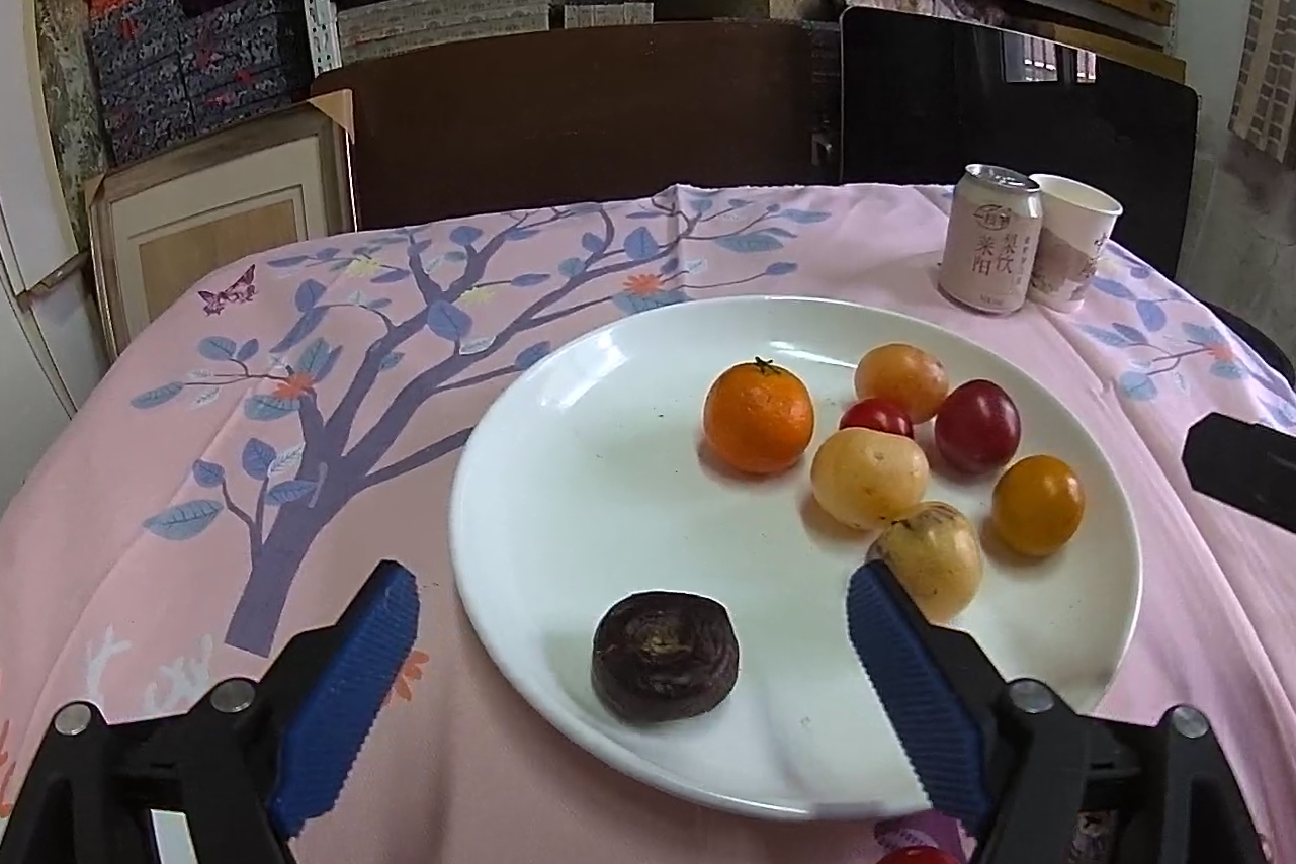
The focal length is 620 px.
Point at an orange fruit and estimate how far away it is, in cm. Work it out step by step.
Position in the image: (755, 413)
Opposite edges: (758, 359), (758, 473)
Span in pixels = 473 - 359 = 114 px
Real span: about 4.5 cm
Distance = focal length * real span / span in pixels = 620 * 4.5 / 114 = 24.5 cm
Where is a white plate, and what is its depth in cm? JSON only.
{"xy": [587, 496], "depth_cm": 24.3}
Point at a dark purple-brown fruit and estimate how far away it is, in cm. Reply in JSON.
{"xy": [666, 660], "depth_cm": 15.8}
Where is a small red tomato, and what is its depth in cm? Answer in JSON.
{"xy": [884, 413], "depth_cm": 23.8}
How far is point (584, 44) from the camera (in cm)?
93.4
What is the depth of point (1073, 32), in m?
0.857
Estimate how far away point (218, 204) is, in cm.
93.7
